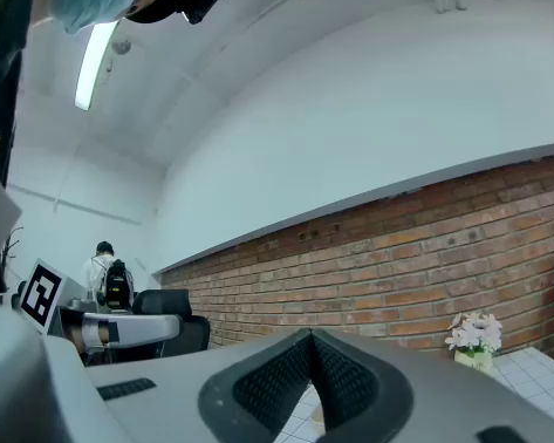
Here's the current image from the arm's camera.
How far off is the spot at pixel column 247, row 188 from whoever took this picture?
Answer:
109.9 cm
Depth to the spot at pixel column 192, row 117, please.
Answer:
215.7 cm
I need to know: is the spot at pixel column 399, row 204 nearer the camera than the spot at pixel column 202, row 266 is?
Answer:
yes
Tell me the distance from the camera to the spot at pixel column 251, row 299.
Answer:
102.0 cm
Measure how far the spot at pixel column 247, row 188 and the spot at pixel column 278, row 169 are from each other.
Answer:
24.1 cm
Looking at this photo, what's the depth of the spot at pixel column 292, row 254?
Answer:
91.3 cm
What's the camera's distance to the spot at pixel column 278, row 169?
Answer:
96.5 cm
